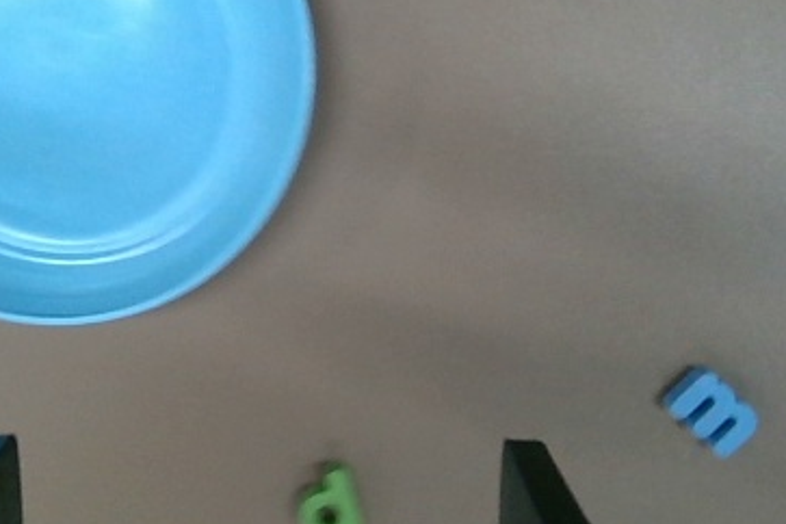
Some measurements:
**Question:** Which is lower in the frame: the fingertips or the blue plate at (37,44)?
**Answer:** the fingertips

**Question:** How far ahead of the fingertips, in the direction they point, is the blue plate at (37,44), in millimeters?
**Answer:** roughly 168 mm

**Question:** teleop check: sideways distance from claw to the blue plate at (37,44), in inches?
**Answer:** left 3.8 in

